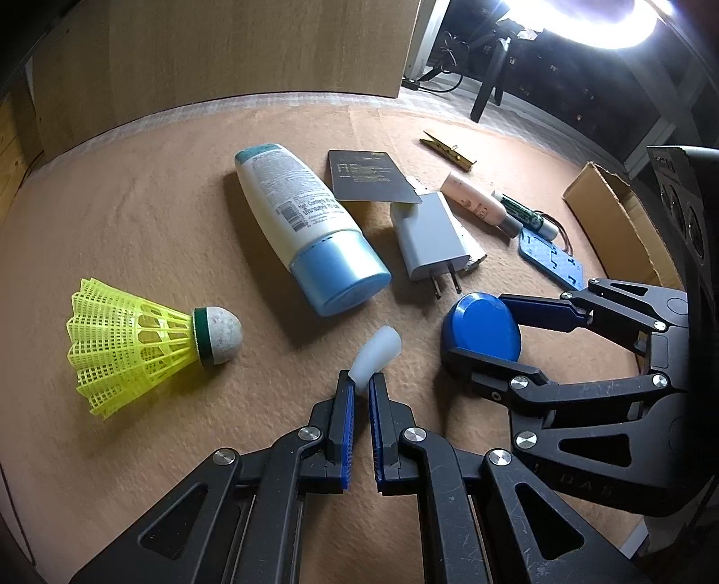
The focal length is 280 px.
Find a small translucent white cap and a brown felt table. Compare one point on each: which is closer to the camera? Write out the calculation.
Small translucent white cap: at (376, 355), depth ≈ 11.4 cm
Brown felt table: at (135, 216), depth ≈ 14.6 cm
Depths: 11.4 < 14.6
Answer: small translucent white cap
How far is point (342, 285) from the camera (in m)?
0.120
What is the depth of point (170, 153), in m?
0.177
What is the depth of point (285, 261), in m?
0.131
